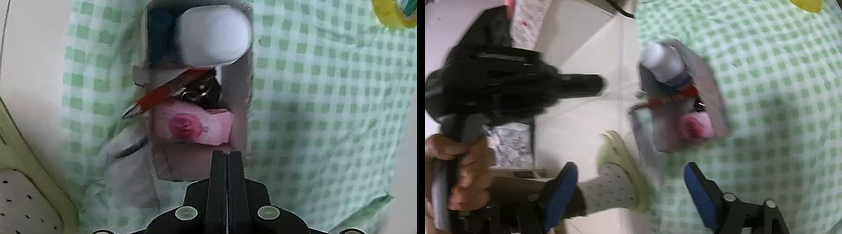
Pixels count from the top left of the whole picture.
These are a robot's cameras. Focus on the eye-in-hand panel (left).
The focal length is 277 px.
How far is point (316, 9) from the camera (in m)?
0.384
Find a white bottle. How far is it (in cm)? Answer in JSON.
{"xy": [215, 36], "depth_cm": 19.9}
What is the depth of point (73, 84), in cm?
29.8
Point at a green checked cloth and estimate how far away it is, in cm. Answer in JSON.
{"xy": [315, 99], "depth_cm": 41.0}
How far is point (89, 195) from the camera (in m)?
0.316
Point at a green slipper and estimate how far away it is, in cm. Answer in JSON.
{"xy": [3, 157], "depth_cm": 23.8}
